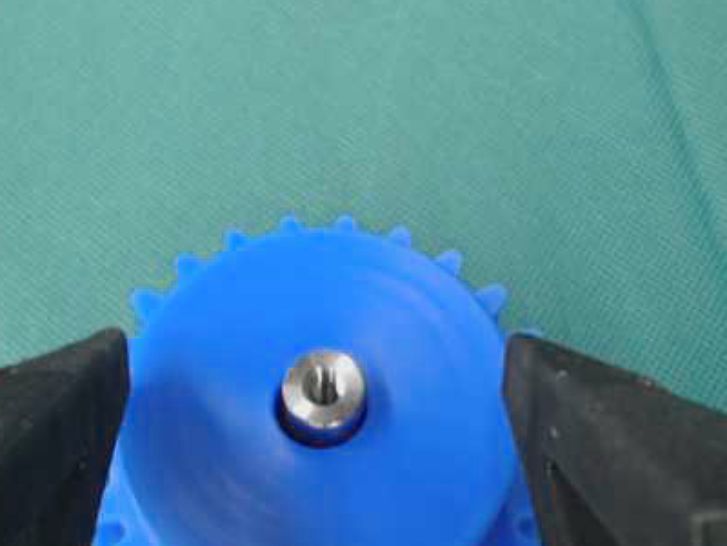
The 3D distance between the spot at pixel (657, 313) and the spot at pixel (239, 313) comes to 0.091 metres.
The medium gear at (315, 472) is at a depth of 0.167 metres.
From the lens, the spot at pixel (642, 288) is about 0.232 metres away.
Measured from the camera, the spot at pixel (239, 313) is 0.178 metres away.
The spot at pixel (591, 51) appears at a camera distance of 0.256 metres.
